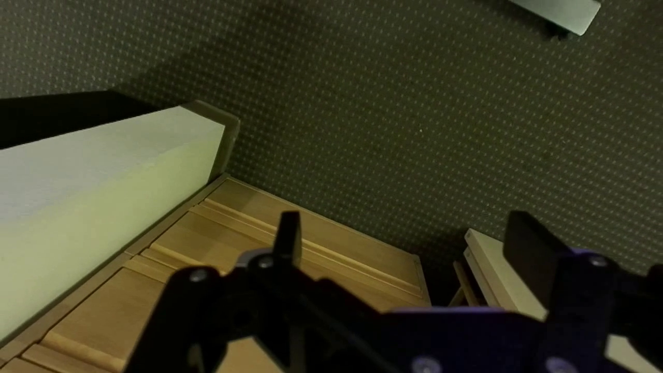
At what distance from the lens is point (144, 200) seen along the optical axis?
72.0cm

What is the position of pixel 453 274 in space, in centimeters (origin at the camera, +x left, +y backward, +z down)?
(-38.9, -122.4, 28.0)

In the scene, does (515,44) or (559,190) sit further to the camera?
(559,190)

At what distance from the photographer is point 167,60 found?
1081 mm

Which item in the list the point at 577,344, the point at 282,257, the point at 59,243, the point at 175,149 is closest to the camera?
the point at 577,344

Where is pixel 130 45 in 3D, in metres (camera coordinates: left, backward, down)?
(0.571, -1.073, -0.400)

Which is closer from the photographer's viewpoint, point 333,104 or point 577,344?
point 577,344

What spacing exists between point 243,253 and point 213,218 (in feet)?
0.48

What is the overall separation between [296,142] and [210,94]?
28.5 cm

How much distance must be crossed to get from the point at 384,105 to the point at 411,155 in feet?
0.55

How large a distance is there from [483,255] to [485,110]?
0.40m

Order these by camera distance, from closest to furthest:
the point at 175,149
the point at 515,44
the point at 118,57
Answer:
the point at 175,149
the point at 515,44
the point at 118,57

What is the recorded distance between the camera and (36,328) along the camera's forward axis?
0.51 metres

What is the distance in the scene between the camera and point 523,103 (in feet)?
3.41

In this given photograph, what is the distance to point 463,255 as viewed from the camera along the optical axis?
1.21m

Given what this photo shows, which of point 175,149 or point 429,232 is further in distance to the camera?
point 429,232

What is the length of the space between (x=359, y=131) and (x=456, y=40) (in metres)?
0.35

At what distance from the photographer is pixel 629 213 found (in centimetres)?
112.2

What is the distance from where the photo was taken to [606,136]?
41.36 inches

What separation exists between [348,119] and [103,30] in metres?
0.73

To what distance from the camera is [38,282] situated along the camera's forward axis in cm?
49.6

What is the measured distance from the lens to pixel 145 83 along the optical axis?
3.628 ft

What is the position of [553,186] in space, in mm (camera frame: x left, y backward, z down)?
(-644, -1110, -4)
